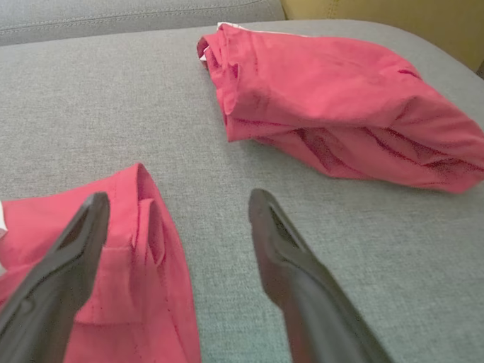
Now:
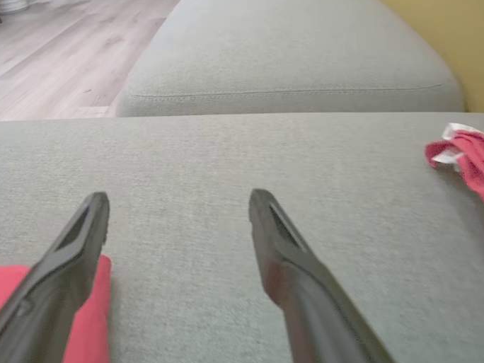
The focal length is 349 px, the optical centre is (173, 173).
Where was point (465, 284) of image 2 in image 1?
[197, 166]
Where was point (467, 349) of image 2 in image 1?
[182, 222]
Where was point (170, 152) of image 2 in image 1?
out of view
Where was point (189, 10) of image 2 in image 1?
out of view
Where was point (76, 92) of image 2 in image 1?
out of view
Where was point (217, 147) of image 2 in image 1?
[1, 72]
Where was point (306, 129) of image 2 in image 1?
[104, 46]
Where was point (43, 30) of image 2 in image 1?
out of view
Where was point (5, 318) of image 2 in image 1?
on the gripper
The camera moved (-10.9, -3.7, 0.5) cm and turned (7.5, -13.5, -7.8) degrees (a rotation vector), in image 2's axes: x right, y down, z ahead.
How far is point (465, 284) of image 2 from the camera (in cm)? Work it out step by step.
In image 1: (197, 166)
Lens distortion: too large to triangulate
Estimated depth ~ 20.2 cm
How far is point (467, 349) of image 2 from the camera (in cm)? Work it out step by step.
In image 1: (182, 222)
Lens distortion: too large to triangulate
Estimated depth ~ 17.5 cm
